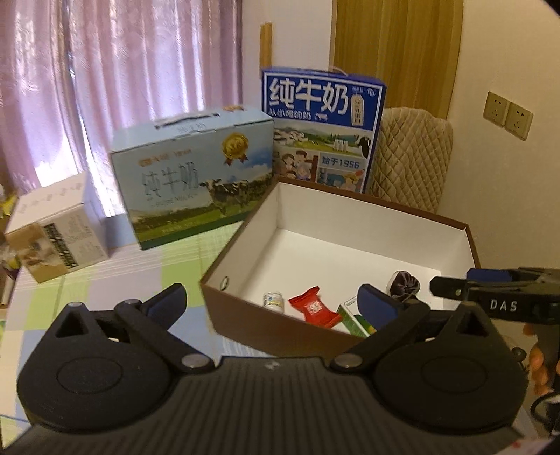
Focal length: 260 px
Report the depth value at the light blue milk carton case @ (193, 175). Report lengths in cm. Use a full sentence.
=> The picture puts the light blue milk carton case @ (193, 175) at a depth of 41.4 cm.
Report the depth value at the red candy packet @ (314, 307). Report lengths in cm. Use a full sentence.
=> The picture puts the red candy packet @ (314, 307) at a depth of 34.9 cm.
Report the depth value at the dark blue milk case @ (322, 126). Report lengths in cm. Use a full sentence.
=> The picture puts the dark blue milk case @ (322, 126) at a depth of 46.5 cm.
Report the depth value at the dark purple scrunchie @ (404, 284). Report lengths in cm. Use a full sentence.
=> The picture puts the dark purple scrunchie @ (404, 284) at a depth of 35.6 cm.
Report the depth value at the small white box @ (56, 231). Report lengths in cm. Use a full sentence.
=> The picture puts the small white box @ (56, 231) at a depth of 33.3 cm.
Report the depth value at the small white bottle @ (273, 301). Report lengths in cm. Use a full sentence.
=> The picture puts the small white bottle @ (273, 301) at a depth of 35.4 cm.
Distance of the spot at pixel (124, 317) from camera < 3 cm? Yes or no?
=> No
